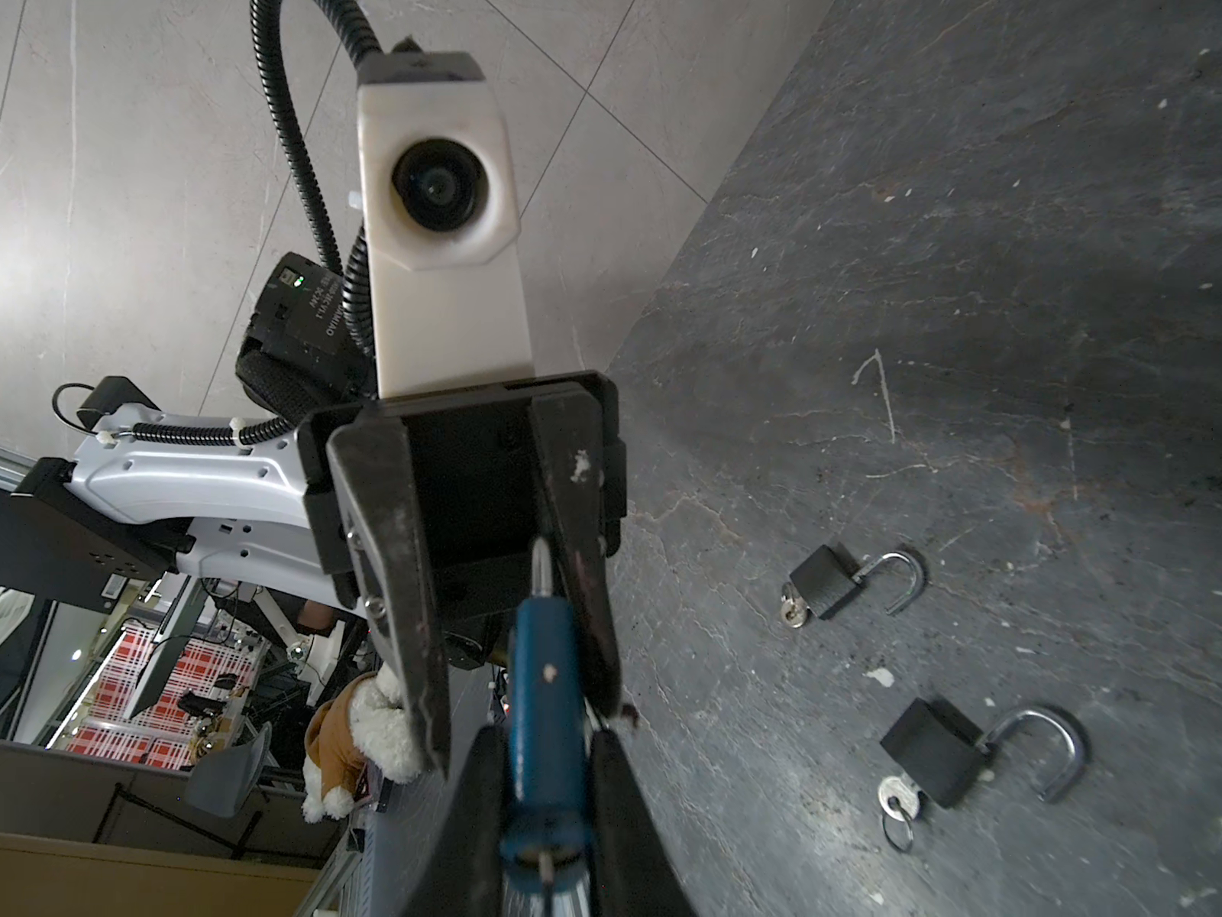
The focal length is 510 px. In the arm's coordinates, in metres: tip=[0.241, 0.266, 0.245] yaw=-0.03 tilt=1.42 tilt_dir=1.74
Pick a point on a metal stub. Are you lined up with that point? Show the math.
Metal stub: at (543, 864)
Going straight down, the gripper lands at: (1051, 911)
Gap right in the image ≈ 0.017 m, ignoring height (the point only appears left of the landing spot because of the viewpoint)
Gap up in the image ≈ -0.021 m, ignoring height (the point only appears above the landing spot because of the viewpoint)
Image right, in the arm's axes = (cos(yaw), sin(yaw)) = (cos(-0.03), sin(-0.03)) = (1.000, -0.030)
Image up, in the arm's axes = (-sin(yaw), cos(yaw)) = (0.030, 1.000)
Move = gap right × image right + gap up × image up = 0.017 × (1.000, -0.030) + (-0.021) × (0.030, 1.000) = (0.016, -0.022) m
Target = tip + move = (0.241, 0.266) + (0.016, -0.022) = (0.257, 0.244) m
Distance to move = √(0.016² + (-0.022)²) = 0.027 m
Lined up (within 0.02 m)? 0.027 ≥ 0.02, so no
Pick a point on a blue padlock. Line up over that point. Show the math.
Blue padlock: at (543, 698)
Going straight down, the gripper lands at: (1051, 911)
Gap right in the image ≈ 0.016 m, ignoring height (the point only appears left of the landing spot because of the viewpoint)
Gap up in the image ≈ 0.000 m
Image right, in the arm's axes = (cos(yaw), sin(yaw)) = (cos(-0.03), sin(-0.03)) = (1.000, -0.030)
Image up, in the arm's axes = (-sin(yaw), cos(yaw)) = (0.030, 1.000)
Move = gap right × image right + gap up × image up = 0.016 × (1.000, -0.030) + 0.000 × (0.030, 1.000) = (0.016, 0.000) m
Target = tip + move = (0.241, 0.266) + (0.016, 0.000) = (0.257, 0.266) m
Distance to move = √(0.016² + 0.000²) = 0.016 m
Already lined up (within 0.02 m)? 0.016 < 0.02, so yes
